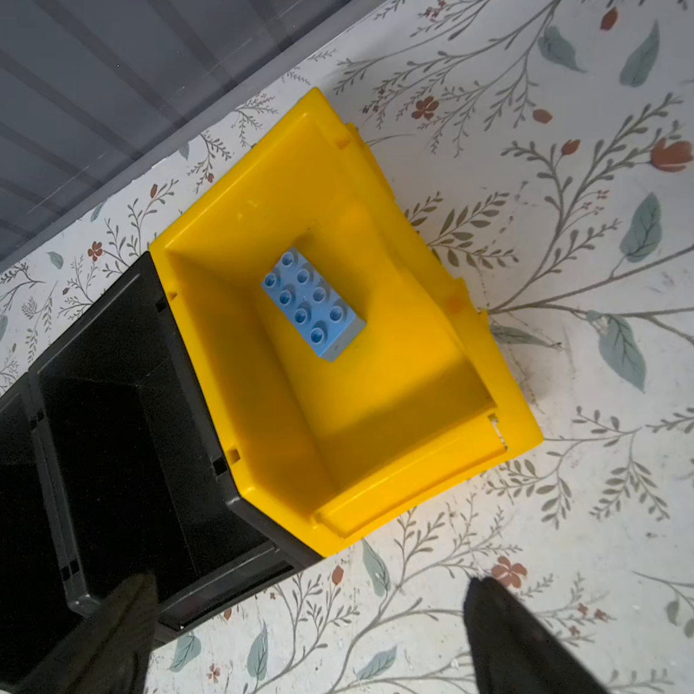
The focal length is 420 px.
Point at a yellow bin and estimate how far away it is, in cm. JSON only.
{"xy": [352, 436], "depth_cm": 24.6}
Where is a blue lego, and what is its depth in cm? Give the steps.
Location: (318, 313)
Endpoints: (274, 267), (348, 345)
Size in the image = sqrt((348 - 274)^2 + (345 - 267)^2) = 108 px
Actual size ≈ 6.6 cm
Depth = focal length * actual size / size in the image = 420 * 6.6 / 108 = 25.7 cm
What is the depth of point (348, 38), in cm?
28.5
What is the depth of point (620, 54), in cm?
21.1
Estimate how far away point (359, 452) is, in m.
0.243
